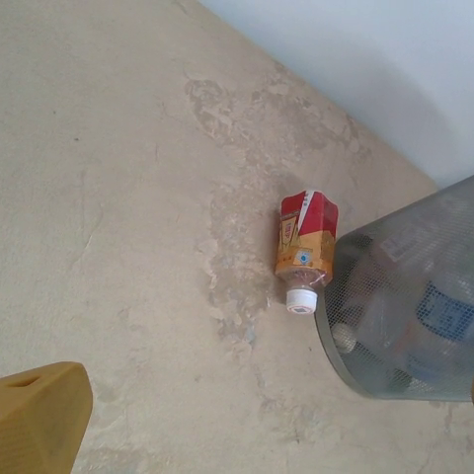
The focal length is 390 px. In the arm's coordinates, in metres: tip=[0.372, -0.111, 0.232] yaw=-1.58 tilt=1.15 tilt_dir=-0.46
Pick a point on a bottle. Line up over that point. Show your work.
Bottle: pixel (308, 214)
Going straight down, the gripper lands at: (24, 414)
Error right in the picture: about 0.195 m
Error up in the picture: about 0.202 m
Picture right, in the arm's axes = (cos(yaw), sin(yaw)) = (cos(-1.58), sin(-1.58)) = (-0.009, -1.000)
Picture up, in the arm's axes = (-sin(yaw), cos(yaw)) = (1.000, -0.009)
Move = error right * picture right + error up * picture up = 0.195 * (-0.009, -1.000) + 0.202 * (1.000, -0.009) = (0.200, -0.197) m
New position = tip + move = (0.372, -0.111) + (0.200, -0.197) = (0.572, -0.308) m
Distance to move = sqrt(0.200^2 + (-0.197)^2) = 0.281 m
Lined up before the move (within 0.02 m)? 0.281 >= 0.02, so no
